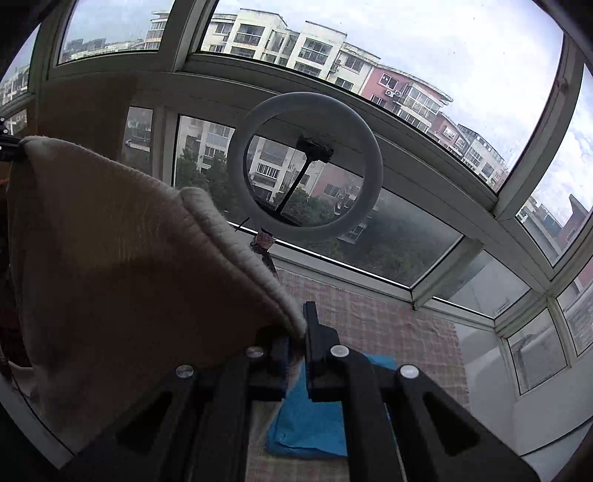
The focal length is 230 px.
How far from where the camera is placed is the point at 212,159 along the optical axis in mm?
499

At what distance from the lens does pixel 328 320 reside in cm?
48.1

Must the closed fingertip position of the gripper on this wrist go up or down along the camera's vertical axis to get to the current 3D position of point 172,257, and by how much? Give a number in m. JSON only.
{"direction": "up", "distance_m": 0.032}

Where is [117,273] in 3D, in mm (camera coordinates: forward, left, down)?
(96, 97, 13)

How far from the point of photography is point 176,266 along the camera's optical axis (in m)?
0.10

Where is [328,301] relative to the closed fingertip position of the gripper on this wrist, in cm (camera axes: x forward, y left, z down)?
(38.2, -7.2, 8.6)

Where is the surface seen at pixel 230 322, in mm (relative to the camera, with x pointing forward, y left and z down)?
(102, 32, 35)

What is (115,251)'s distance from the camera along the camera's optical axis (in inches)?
3.73

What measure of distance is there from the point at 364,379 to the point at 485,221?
21.04 inches

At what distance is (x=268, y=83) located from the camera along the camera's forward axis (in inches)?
11.49

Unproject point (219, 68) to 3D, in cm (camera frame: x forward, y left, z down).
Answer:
(27.3, 12.5, -29.3)

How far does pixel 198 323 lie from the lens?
0.10 meters

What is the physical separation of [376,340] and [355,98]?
49.3cm

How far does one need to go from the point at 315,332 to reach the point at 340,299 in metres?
0.45

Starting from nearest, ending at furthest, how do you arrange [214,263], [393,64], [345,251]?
[214,263] → [393,64] → [345,251]

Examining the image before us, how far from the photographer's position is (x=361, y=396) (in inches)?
2.11

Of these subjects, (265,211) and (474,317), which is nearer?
(265,211)

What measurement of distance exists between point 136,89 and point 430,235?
0.81 metres

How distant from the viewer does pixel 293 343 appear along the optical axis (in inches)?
3.73

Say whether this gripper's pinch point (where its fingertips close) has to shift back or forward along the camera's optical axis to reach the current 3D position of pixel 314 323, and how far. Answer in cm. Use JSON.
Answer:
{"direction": "back", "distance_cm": 2.7}

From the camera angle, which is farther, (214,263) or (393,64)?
(393,64)

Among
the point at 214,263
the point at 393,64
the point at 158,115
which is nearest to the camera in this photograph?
the point at 214,263

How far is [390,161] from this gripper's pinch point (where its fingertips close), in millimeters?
310

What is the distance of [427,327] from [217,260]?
65.6 cm

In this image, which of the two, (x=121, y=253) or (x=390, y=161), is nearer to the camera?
(x=121, y=253)

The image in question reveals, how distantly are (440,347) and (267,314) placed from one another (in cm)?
65.4

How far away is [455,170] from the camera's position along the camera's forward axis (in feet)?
1.11
